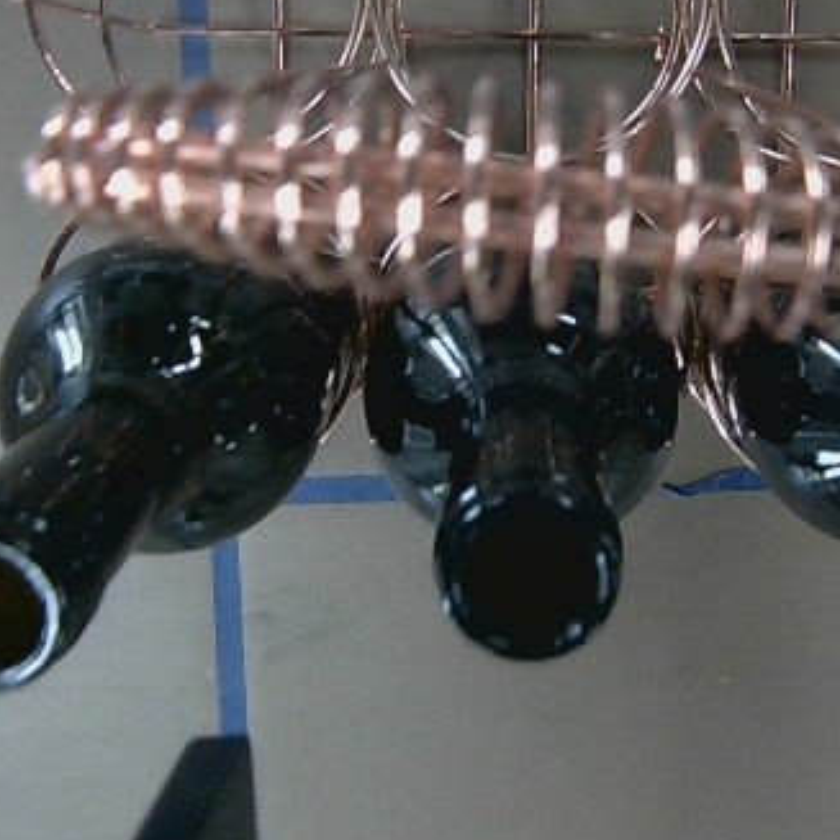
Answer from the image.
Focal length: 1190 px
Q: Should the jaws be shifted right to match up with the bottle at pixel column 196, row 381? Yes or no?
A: no
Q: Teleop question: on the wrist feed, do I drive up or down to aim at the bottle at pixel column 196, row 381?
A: up
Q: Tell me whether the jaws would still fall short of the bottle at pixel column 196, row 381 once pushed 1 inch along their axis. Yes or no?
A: yes
